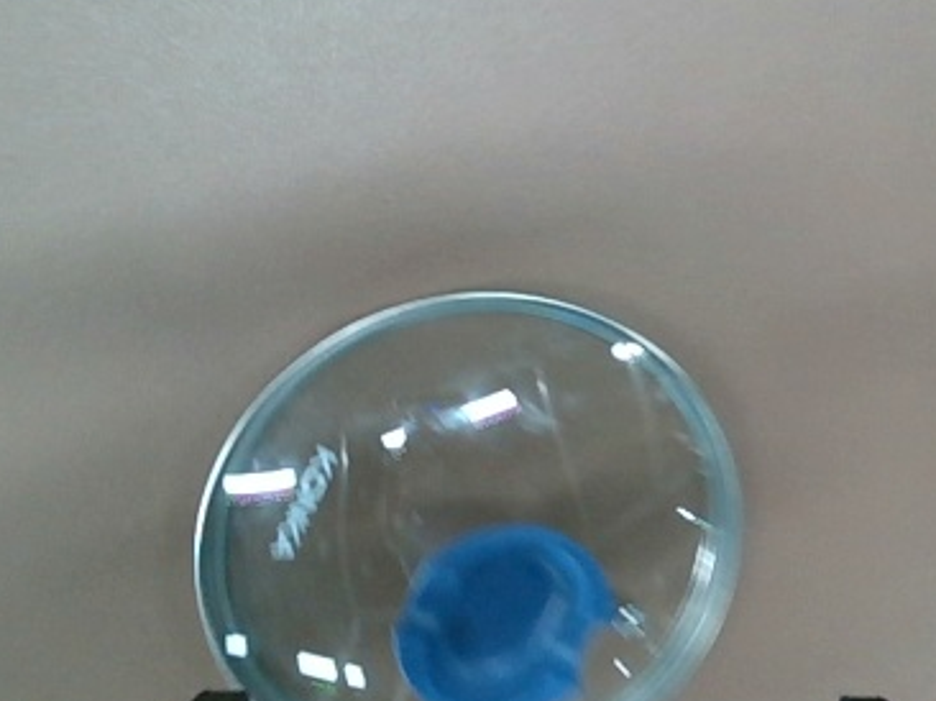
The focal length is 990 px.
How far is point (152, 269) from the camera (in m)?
0.275
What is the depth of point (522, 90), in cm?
28.7
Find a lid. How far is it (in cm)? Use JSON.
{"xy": [425, 648], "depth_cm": 26.8}
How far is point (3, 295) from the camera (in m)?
0.267
